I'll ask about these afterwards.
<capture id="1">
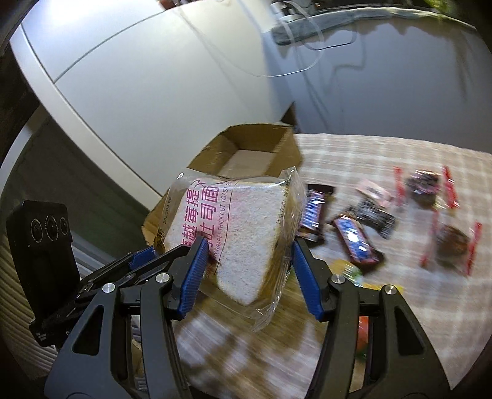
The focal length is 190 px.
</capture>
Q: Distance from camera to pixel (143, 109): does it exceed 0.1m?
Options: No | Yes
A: Yes
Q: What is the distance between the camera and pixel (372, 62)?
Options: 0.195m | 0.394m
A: 0.394m
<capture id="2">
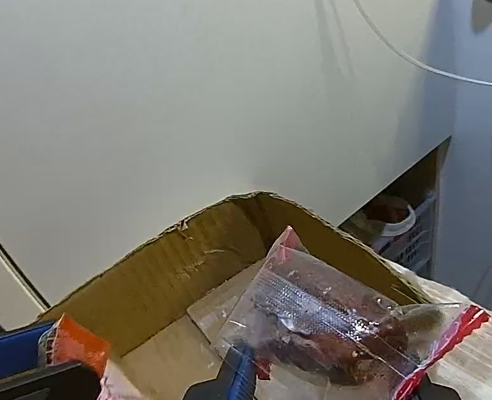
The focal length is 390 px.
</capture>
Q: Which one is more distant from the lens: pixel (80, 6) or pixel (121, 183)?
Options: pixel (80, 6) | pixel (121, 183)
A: pixel (121, 183)
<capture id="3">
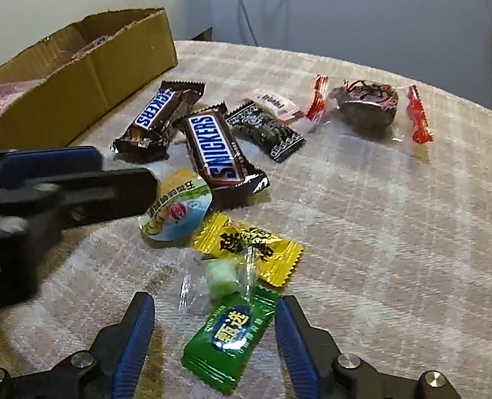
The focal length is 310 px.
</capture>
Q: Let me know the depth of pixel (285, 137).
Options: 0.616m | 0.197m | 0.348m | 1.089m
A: 0.197m
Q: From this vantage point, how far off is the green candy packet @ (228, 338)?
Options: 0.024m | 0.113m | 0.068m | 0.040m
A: 0.113m
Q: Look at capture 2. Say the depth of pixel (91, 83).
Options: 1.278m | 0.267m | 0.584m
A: 0.267m
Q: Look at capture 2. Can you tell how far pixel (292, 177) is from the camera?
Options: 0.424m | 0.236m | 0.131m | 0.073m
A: 0.424m
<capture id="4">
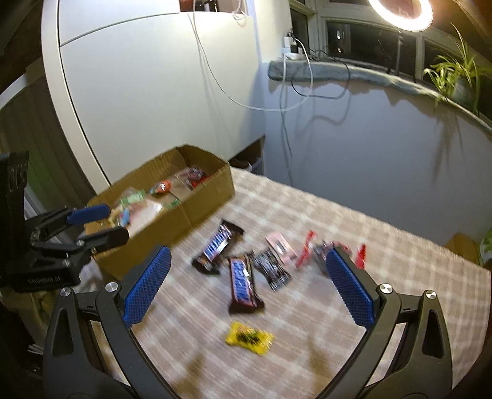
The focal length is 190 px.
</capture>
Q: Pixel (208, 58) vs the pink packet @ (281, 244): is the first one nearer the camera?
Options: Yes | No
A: No
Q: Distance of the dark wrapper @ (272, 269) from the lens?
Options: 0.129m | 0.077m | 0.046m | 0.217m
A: 0.217m
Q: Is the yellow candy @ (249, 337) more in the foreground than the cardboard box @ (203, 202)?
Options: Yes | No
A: Yes
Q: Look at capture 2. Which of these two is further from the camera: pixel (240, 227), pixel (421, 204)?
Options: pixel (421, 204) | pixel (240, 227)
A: pixel (421, 204)
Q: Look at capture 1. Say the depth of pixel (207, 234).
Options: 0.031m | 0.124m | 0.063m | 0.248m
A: 0.124m
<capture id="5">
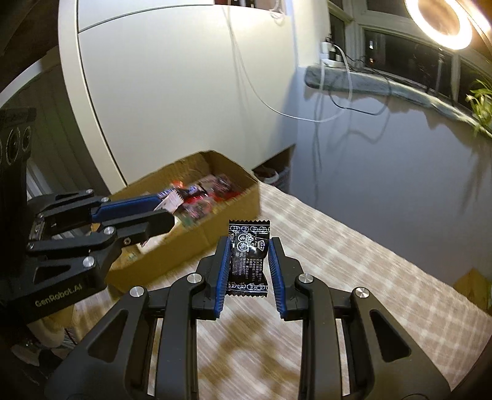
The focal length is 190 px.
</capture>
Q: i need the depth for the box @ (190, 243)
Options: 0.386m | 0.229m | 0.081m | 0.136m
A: 0.229m
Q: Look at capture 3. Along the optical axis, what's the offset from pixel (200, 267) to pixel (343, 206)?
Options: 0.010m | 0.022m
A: 0.022m
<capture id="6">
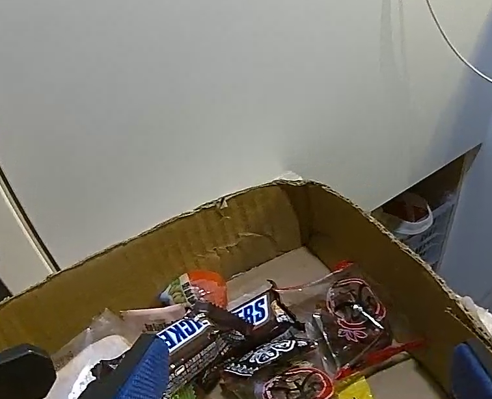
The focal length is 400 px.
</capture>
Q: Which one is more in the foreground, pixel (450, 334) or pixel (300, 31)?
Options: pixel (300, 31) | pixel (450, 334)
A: pixel (450, 334)
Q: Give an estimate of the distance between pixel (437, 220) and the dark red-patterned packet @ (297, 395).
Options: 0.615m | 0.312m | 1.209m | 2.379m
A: 0.615m
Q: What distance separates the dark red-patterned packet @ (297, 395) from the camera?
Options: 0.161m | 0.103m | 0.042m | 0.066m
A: 0.161m
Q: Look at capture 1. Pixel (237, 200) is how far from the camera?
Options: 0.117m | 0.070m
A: 0.117m
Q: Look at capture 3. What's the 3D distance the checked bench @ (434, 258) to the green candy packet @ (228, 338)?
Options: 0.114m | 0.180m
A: 0.114m
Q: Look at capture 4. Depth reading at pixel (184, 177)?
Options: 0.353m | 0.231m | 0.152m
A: 0.353m
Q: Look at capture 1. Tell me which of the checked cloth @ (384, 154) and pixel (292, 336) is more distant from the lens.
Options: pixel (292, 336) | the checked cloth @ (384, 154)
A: the checked cloth @ (384, 154)
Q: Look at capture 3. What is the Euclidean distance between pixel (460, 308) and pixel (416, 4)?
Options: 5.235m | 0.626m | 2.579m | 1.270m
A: 0.626m
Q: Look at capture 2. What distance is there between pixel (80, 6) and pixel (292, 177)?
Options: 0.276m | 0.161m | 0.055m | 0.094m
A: 0.276m
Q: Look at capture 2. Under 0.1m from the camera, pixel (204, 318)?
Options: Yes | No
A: No
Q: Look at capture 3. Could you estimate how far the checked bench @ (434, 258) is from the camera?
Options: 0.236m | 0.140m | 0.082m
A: 0.140m
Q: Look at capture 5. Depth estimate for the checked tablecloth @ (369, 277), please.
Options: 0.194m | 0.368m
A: 0.194m
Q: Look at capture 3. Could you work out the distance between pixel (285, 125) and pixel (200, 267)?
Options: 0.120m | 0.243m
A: 0.120m
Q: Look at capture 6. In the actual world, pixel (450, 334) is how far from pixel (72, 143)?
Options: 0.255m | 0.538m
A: 0.255m
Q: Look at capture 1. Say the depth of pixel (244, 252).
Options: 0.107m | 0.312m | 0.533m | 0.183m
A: 0.107m
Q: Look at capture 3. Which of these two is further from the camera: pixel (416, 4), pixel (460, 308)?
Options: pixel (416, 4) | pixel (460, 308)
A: pixel (416, 4)
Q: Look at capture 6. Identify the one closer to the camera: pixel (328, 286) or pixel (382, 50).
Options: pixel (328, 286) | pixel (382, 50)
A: pixel (328, 286)
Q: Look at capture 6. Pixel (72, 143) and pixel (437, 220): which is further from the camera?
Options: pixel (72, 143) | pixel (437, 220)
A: pixel (437, 220)
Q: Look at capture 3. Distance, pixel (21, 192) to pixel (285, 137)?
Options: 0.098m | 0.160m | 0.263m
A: 0.160m
